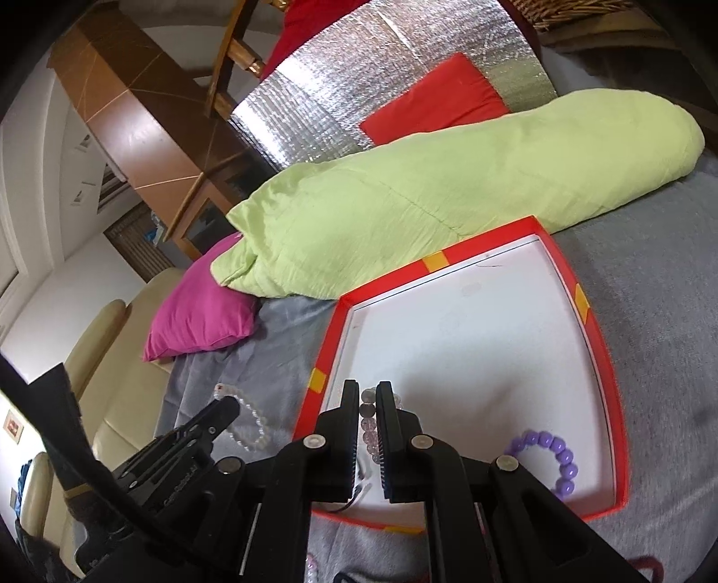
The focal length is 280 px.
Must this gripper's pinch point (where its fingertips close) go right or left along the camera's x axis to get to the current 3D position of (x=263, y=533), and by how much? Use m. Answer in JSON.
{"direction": "left", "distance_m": 0.022}

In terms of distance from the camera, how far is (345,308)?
372 mm

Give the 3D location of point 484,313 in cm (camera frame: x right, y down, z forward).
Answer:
(10.9, -0.3, 23.3)

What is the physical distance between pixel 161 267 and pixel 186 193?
3861 millimetres

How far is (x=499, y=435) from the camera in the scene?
155 millimetres

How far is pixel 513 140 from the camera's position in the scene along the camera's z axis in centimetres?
23.3

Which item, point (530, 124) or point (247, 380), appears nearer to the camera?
point (530, 124)

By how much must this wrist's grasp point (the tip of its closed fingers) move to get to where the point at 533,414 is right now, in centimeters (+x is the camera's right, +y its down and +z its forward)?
(11.0, 2.7, 1.9)

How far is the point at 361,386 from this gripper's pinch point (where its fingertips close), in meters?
0.151

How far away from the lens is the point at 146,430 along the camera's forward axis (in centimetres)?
52.7

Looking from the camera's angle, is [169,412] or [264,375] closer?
[264,375]

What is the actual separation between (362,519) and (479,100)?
33.64 inches

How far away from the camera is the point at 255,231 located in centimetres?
43.3

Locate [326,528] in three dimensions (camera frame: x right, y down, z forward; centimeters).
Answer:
(-3.2, 18.0, 18.3)

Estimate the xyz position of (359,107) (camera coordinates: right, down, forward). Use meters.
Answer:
(-0.014, -0.657, 0.685)

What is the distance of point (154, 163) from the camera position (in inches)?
27.96

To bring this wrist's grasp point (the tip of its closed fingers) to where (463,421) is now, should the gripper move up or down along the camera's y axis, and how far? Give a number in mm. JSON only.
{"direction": "down", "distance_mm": 39}

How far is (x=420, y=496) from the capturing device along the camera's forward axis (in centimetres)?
6.5

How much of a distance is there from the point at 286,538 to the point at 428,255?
0.974 ft

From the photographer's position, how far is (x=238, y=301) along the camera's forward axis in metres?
0.539

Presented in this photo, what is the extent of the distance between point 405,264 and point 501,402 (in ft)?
0.729

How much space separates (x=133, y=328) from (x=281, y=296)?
27.18 inches

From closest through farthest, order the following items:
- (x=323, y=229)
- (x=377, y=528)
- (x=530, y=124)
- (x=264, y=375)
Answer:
(x=377, y=528) → (x=530, y=124) → (x=323, y=229) → (x=264, y=375)

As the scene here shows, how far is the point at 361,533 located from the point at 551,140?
41.6 centimetres

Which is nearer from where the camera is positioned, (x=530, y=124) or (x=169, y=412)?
(x=530, y=124)

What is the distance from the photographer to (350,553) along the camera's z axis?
15.5 centimetres

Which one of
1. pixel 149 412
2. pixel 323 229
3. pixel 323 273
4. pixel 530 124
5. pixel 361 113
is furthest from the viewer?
pixel 361 113
